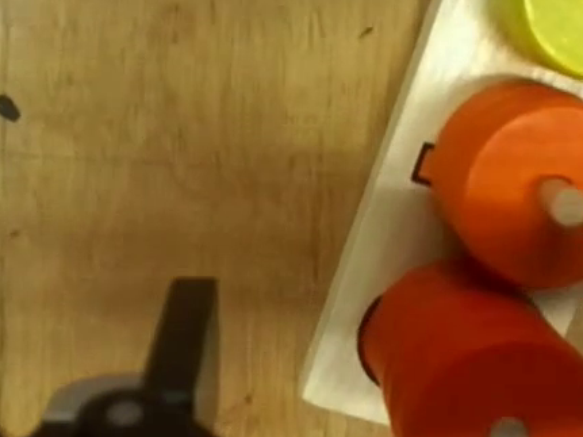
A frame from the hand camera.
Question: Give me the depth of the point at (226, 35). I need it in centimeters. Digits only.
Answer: 21.8

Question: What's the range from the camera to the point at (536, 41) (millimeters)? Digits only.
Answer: 190

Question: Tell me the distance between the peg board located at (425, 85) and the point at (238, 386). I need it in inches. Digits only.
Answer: 3.3

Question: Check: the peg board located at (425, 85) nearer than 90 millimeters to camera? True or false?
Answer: false

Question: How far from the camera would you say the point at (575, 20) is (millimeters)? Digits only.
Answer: 189

